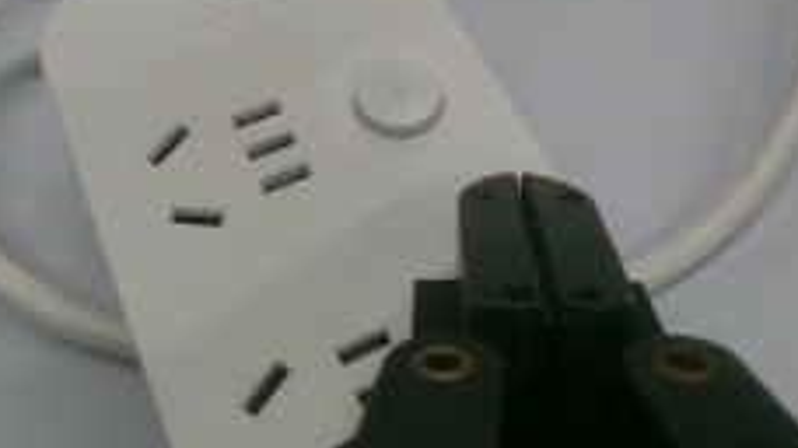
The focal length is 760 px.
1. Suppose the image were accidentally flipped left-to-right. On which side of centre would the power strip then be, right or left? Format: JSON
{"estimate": "right"}
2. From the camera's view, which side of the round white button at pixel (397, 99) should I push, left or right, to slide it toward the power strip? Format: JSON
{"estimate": "right"}
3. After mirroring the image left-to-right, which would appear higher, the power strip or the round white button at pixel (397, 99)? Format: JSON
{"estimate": "the round white button"}
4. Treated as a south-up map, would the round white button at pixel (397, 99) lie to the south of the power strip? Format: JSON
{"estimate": "yes"}
